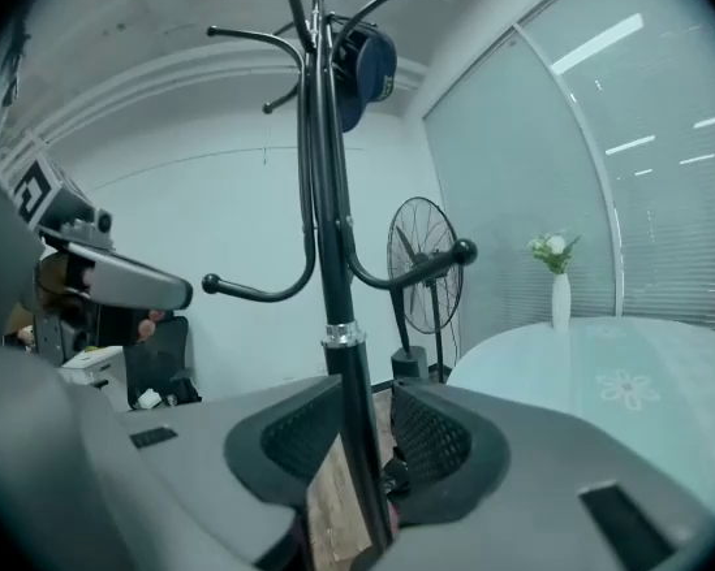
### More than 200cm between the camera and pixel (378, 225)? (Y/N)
N

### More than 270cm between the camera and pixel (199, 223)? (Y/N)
N

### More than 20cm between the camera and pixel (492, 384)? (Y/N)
Y

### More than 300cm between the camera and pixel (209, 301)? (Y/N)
N

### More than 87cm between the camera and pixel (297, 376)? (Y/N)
Y

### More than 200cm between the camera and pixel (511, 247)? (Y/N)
N

